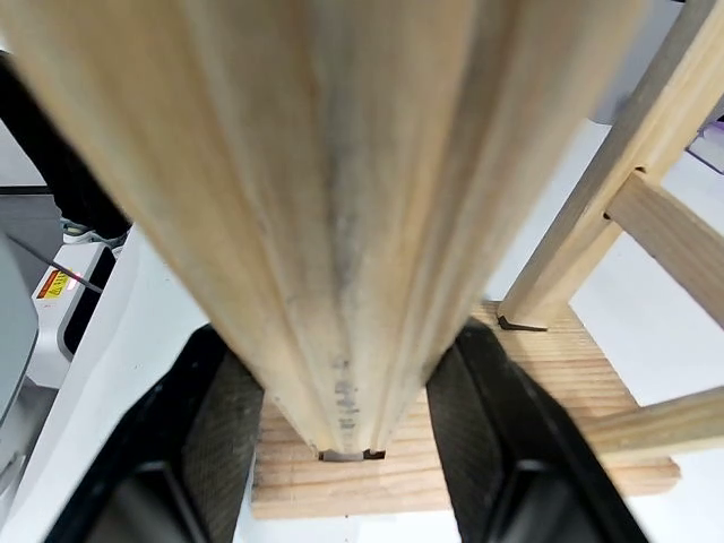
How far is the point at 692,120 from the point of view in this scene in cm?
16.5

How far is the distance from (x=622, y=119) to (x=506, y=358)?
19.1 centimetres

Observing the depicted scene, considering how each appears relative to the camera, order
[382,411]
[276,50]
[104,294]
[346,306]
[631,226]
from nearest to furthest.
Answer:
[276,50], [346,306], [382,411], [631,226], [104,294]

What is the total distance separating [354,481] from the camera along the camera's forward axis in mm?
169

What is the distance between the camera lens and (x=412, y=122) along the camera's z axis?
0.042 m

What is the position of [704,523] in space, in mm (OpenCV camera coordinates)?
(199, 133, 188)

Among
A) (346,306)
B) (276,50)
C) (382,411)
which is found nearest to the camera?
(276,50)

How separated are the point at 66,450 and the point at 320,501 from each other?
150 millimetres

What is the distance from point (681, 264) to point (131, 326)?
1.083 feet

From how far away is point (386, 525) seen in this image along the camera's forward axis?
0.176 meters

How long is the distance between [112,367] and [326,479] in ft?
0.542

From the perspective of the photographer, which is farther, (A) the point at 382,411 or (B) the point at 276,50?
(A) the point at 382,411

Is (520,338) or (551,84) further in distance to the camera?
(520,338)

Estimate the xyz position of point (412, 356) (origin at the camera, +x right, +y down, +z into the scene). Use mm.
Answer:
(11, 14, 70)

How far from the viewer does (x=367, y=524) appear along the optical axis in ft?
0.578

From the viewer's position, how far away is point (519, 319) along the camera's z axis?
0.808 feet

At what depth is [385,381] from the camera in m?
0.075

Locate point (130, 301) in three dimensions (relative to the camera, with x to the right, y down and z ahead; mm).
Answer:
(-176, 8, 269)

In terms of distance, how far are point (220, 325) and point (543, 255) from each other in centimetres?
22.0

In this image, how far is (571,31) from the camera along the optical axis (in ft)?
0.125

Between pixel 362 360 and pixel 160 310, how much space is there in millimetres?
250

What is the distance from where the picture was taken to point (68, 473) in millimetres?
184

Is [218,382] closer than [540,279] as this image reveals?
Yes
